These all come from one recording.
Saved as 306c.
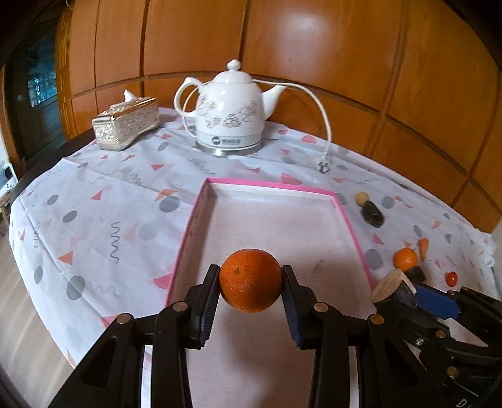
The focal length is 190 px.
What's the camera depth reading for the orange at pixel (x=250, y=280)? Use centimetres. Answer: 9.7 cm
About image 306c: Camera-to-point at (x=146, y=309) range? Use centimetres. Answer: 14.9 cm
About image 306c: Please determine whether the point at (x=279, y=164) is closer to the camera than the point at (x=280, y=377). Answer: no
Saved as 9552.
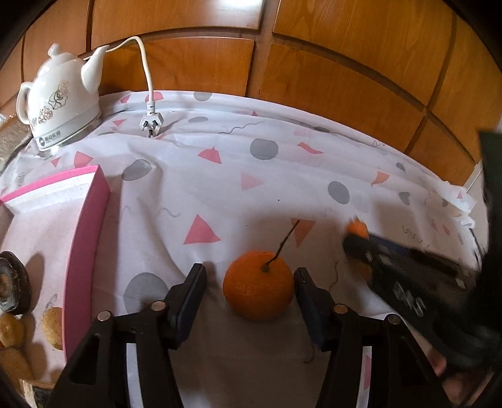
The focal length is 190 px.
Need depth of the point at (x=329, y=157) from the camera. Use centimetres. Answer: 20.9 cm
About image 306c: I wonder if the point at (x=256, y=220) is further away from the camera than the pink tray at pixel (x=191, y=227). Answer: yes
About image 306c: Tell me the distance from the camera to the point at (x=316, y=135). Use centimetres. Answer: 45.5 cm
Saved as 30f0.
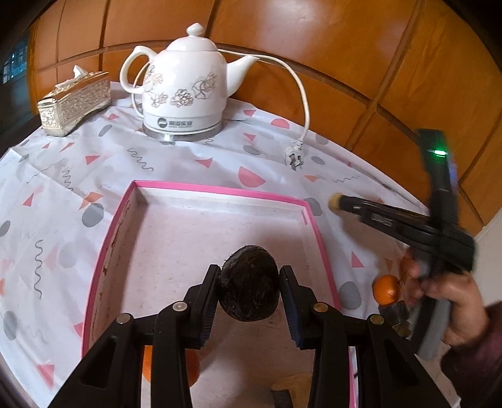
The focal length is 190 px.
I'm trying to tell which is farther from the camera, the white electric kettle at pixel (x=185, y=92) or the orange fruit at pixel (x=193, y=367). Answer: the white electric kettle
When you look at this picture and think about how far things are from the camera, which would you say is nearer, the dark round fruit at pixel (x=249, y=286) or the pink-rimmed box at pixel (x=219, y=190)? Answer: the dark round fruit
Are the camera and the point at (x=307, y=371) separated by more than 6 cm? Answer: yes
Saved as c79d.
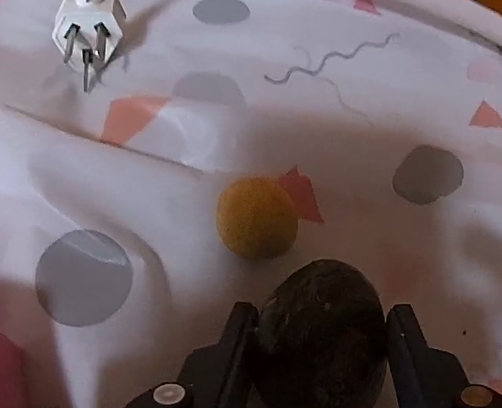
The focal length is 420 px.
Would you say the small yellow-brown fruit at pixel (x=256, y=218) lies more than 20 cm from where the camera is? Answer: no
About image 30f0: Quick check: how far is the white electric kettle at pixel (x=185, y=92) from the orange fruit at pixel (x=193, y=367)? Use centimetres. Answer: 30.2 cm
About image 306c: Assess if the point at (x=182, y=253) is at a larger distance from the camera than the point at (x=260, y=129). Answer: no
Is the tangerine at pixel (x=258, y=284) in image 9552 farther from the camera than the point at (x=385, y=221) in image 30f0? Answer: no
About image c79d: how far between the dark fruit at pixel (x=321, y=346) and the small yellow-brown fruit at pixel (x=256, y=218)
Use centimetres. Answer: 4.5 cm
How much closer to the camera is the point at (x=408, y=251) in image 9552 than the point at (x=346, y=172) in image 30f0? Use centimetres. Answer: 24.0 cm
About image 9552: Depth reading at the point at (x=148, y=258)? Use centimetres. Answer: 10.5 cm
